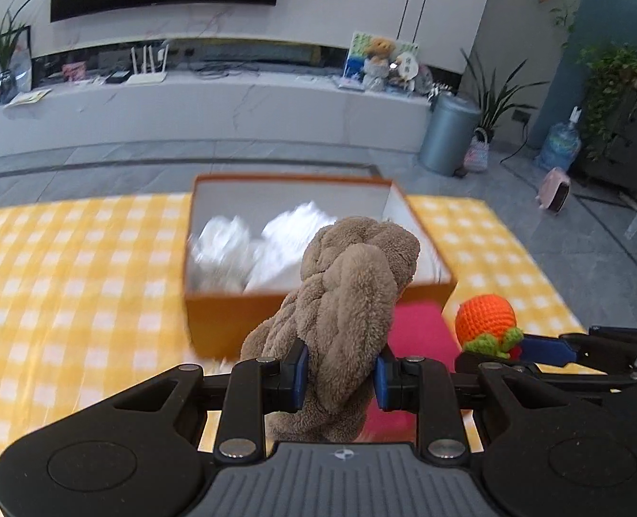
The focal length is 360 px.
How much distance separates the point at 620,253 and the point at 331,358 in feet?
7.433

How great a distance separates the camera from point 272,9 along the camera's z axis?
142.8 centimetres

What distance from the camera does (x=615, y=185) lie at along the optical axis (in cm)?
232.1

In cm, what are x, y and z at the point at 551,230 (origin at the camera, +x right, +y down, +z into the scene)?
(119.2, -15.0, 154.9)

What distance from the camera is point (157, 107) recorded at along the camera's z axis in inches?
56.85

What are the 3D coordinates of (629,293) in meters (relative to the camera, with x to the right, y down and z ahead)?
(1.546, 0.172, 1.269)

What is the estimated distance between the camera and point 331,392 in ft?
0.405

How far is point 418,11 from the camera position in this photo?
1516mm

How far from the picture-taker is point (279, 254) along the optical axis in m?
0.369

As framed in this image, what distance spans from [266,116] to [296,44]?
0.455 metres

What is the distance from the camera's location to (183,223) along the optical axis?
541 millimetres

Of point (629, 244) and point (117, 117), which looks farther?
point (629, 244)

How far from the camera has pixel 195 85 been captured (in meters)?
1.423

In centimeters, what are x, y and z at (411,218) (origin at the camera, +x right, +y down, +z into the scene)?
(12.3, -5.3, 46.0)

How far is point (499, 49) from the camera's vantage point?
5.571 feet

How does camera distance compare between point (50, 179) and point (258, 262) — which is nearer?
point (258, 262)

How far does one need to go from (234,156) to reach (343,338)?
1.538 meters

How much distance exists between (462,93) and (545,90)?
2.342ft

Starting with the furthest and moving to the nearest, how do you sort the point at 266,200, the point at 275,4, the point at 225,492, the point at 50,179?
1. the point at 275,4
2. the point at 50,179
3. the point at 266,200
4. the point at 225,492

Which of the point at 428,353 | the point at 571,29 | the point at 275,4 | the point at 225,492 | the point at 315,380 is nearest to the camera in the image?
the point at 225,492

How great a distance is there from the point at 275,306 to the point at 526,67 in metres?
2.385

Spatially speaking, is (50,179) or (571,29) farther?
(571,29)

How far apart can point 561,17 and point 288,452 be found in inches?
105.40
